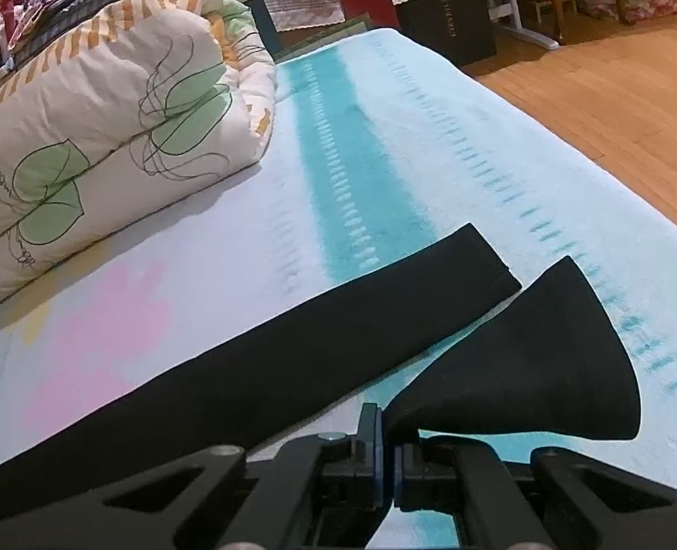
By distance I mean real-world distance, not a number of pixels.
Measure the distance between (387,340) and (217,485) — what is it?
31.6 centimetres

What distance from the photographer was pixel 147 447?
386mm

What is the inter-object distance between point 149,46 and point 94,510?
67.7 cm

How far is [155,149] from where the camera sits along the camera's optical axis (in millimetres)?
654

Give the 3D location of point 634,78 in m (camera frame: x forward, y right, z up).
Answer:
(1.243, 0.916, 0.645)

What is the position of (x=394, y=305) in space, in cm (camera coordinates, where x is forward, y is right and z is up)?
(40.6, 4.7, -2.5)

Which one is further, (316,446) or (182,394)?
(182,394)

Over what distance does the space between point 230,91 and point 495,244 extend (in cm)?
51.3

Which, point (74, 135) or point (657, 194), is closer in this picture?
point (74, 135)

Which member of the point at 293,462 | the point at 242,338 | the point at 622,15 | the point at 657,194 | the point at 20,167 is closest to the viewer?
the point at 293,462

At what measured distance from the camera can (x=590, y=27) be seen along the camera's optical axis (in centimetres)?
160.2

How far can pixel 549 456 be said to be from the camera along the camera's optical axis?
0.079 m

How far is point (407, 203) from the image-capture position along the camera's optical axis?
0.508m

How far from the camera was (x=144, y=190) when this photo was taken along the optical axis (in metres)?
0.665

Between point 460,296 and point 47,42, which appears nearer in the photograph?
point 460,296

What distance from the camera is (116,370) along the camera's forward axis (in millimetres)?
484

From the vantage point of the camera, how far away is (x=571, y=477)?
7.0cm

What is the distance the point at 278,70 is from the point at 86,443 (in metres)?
0.851

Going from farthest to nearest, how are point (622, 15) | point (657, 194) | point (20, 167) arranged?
point (622, 15)
point (657, 194)
point (20, 167)

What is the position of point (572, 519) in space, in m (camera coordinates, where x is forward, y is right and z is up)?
(0.061, 0.035, -0.037)

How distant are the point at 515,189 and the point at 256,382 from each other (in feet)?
1.020

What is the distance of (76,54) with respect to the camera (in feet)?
1.926

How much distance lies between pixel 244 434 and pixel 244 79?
2.362 ft
